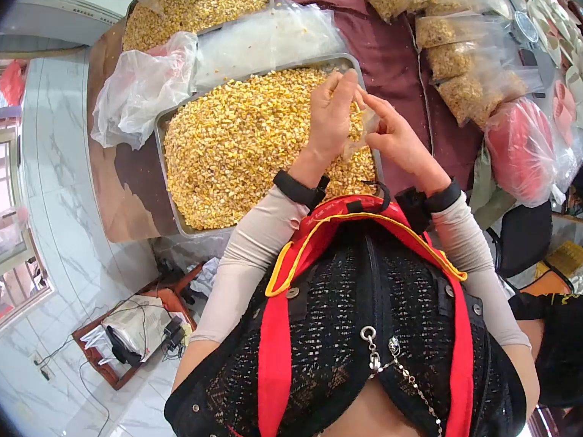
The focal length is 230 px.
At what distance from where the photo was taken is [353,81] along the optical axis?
216 millimetres

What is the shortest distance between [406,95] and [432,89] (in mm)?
97

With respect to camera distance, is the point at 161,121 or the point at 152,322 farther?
the point at 152,322

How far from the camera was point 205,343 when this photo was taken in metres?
0.193

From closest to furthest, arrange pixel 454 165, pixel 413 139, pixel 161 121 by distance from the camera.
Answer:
pixel 413 139, pixel 454 165, pixel 161 121

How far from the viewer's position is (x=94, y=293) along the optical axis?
3.294 feet

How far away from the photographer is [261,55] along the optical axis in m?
0.476

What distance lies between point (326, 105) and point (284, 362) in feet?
0.844

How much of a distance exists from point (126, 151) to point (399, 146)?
838 mm

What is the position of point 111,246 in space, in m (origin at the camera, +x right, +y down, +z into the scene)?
(-1.206, 0.193, 1.200)

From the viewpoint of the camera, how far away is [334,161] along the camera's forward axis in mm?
530

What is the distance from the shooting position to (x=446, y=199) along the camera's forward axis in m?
0.257

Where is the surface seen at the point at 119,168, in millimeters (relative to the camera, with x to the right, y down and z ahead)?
(-645, -182, 675)

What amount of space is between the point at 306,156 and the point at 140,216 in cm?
69.9

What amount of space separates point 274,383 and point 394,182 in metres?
0.557

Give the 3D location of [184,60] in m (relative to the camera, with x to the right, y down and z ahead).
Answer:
(-0.305, -0.435, 0.485)

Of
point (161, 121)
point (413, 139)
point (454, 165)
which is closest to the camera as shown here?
point (413, 139)

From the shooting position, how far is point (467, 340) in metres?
0.117

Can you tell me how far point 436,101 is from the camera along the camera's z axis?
490 mm

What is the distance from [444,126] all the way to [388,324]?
59.5 cm

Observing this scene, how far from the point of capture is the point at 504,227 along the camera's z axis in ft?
2.532

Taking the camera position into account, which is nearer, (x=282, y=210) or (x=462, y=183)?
(x=282, y=210)

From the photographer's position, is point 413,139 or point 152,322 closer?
point 413,139
